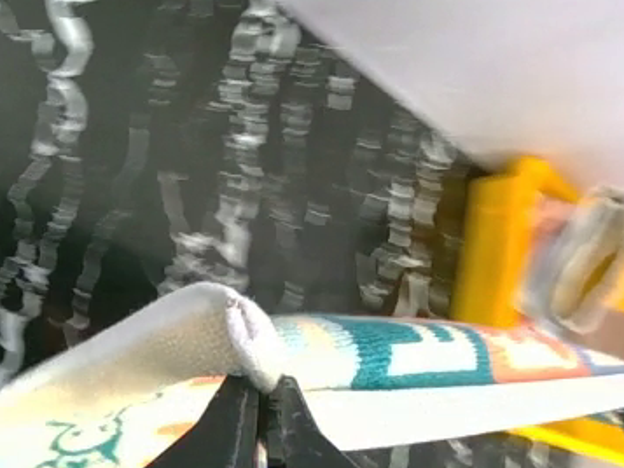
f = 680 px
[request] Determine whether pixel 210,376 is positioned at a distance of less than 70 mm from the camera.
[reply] nope
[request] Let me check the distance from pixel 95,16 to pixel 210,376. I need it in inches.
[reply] The distance from pixel 95,16 to pixel 210,376 is 12.5 in.
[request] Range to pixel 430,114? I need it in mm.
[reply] Pixel 430,114 lies at roughly 625 mm from the camera.
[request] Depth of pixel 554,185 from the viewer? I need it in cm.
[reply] In this image, the depth of pixel 554,185 is roughly 67.1 cm.
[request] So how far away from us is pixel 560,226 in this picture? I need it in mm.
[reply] From the viewpoint of this photo, pixel 560,226 is 616 mm away.
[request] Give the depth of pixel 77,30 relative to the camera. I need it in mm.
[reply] The distance between the lens and pixel 77,30 is 394 mm.
